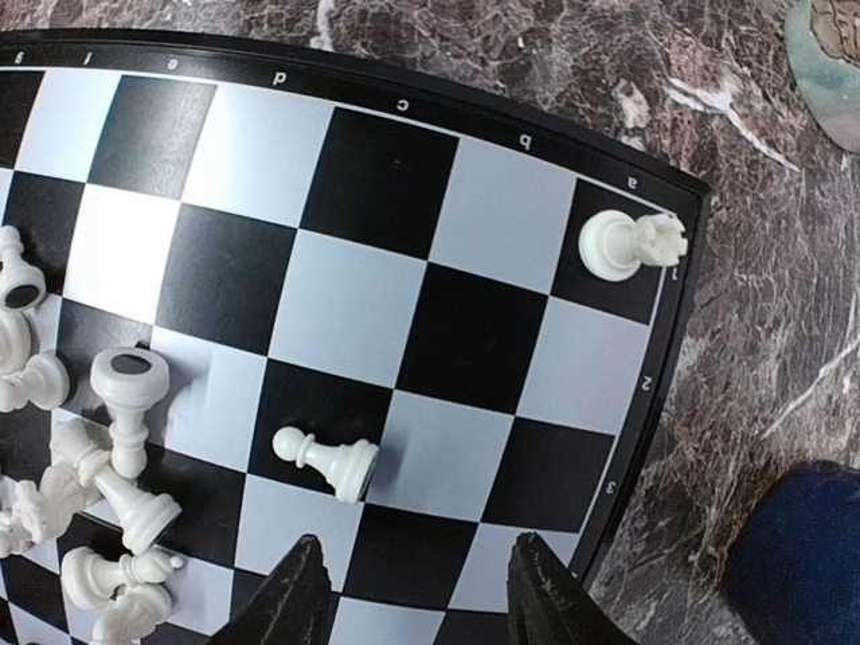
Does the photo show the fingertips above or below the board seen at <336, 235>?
below
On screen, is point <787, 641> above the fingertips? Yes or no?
no
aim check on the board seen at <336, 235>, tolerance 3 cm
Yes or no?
no
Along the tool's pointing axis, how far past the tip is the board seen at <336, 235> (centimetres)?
approximately 4.2 cm
